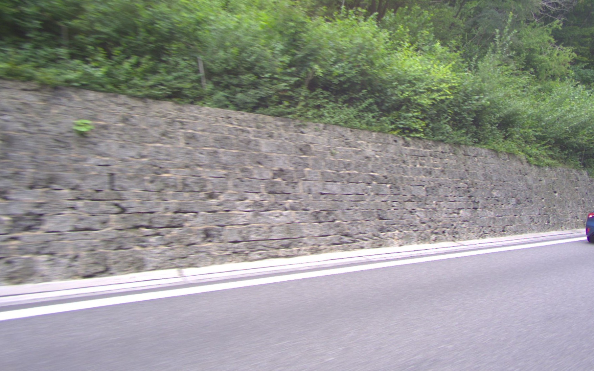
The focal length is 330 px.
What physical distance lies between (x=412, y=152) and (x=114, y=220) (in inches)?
319

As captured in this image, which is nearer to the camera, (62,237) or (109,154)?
(62,237)

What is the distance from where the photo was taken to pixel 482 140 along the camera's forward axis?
12544 millimetres

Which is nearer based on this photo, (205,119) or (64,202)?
(64,202)

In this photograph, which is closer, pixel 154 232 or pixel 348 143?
pixel 154 232

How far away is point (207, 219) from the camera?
6311mm

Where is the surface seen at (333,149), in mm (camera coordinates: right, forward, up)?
(921, 8437, 862)

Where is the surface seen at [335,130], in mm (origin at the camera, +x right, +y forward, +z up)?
(975, 8639, 1373)

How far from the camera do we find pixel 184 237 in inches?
236

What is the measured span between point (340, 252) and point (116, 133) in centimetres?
515

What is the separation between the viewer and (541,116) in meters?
14.8

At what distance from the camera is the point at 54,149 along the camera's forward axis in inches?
208

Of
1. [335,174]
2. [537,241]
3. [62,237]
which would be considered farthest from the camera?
[537,241]

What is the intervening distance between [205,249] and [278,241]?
157 cm

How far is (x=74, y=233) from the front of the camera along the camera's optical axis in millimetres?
5166

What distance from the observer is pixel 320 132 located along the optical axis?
8.35 meters

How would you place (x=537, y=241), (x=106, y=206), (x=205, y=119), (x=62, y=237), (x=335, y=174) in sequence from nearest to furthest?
(x=62, y=237) < (x=106, y=206) < (x=205, y=119) < (x=335, y=174) < (x=537, y=241)

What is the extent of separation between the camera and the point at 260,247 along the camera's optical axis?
6.79m

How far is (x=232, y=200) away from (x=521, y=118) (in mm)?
13663

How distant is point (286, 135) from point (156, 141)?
287cm

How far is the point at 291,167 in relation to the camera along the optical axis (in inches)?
299

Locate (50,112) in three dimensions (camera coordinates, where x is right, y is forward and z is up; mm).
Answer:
(-4031, 5381, 1146)

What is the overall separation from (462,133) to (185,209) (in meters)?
10.1
